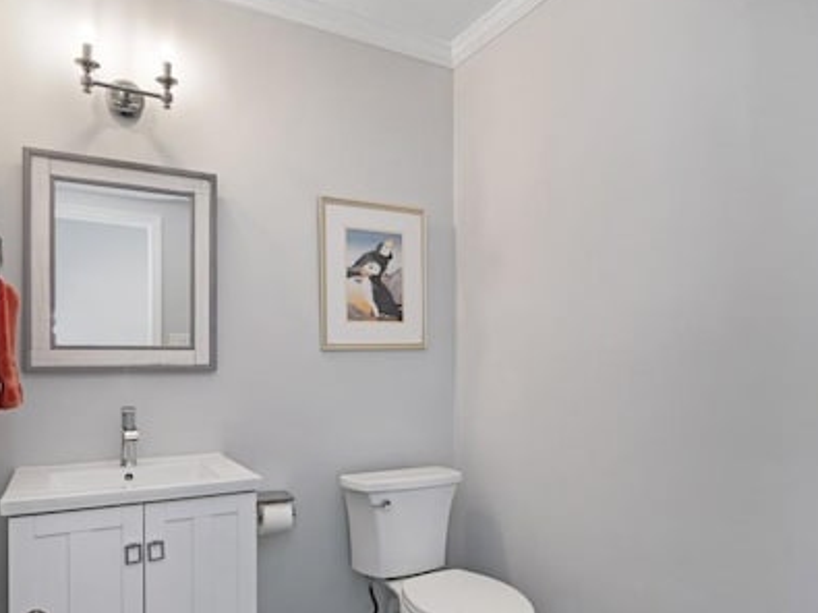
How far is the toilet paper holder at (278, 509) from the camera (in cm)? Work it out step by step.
Opposite edges: (275, 490), (275, 533)
Physical size ~ 15.2 cm
Size in pixels = 533 - 490 = 43 px
Focal length ~ 590 px
Depth = focal length * physical size / size in pixels = 590 * 15.2 / 43 = 208.6 cm
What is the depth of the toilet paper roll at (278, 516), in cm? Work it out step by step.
Opposite edges: (257, 519), (295, 519)
Physical size ~ 13.1 cm
Size in pixels = 295 - 257 = 38 px
Depth = focal length * physical size / size in pixels = 590 * 13.1 / 38 = 203.4 cm
